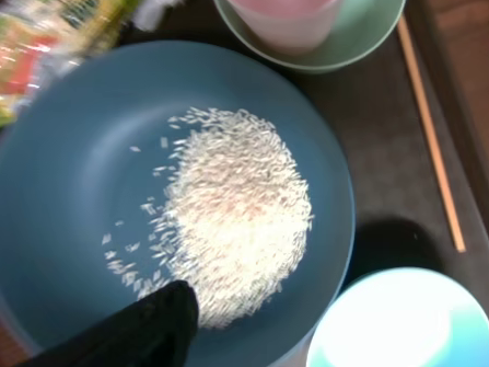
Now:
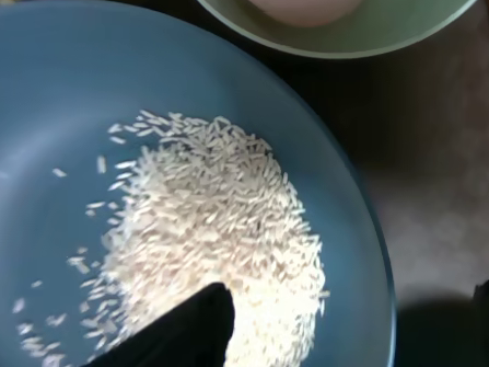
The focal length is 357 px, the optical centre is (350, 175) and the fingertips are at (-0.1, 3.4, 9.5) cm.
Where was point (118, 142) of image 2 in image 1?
[175, 128]
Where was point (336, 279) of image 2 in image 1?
[320, 206]
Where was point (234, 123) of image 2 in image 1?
[251, 112]
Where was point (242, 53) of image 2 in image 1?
[264, 67]
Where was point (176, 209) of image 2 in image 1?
[216, 166]
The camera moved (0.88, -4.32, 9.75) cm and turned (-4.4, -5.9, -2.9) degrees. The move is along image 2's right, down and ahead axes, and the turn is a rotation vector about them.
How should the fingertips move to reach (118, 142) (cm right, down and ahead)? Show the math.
Match in image 1: (175, 128)
Lens distortion: small
Without the rotation = (175, 128) rotated by (4.4, 5.9, 2.9) degrees = (220, 95)
Parallax in x = 220 - 118 = 102 px
Pixels from centre = 220 - 350 = -130 px
Depth = (focal length * move right - pixels from centre * move ahead) / parallax = (357 * 0.88 - (-130) * 9.75) / 102 = (314.16 - (-1267.5)) / 102 = 1581.66 / 102 = 15.5 cm
Right of the camera = (x - centre x) * depth / focal length = (118 - 350) * 15.5 / 357 = -10.1 cm
Down from the camera = (y - centre y) * depth / focal length = (142 - 175) * 15.5 / 357 = -1.4 cm
Offset = (right, down, depth) - fingertips = (-10.1, -1.4, 15.5) - (-0.1, 3.4, 9.5) = (-10.0, -4.8, 6.0) cm
Between the fingers? no
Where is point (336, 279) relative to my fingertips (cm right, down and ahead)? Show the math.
Match in image 1: (320, 206)
Lens distortion: small
Without the rotation = (320, 206) rotated by (4.4, 5.9, 2.9) degrees = (356, 178)
Parallax in y = 178 - 279 = -101 px
Pixels from centre = 178 - 175 = 3 px
Depth = (focal length * move down - pixels from centre * move ahead) / parallax = (357 * (-4.32) - 3 * 9.75) / (-101) = (-1542.24 - 29.25) / (-101) = -1571.49 / (-101) = 15.6 cm
Right of the camera = (x - centre x) * depth / focal length = (336 - 350) * 15.6 / 357 = -0.6 cm
Down from the camera = (y - centre y) * depth / focal length = (279 - 175) * 15.6 / 357 = 4.5 cm
Offset = (right, down, depth) - fingertips = (-0.6, 4.5, 15.6) - (-0.1, 3.4, 9.5) = (-0.5, 1.1, 6.1) cm
Between the fingers? no
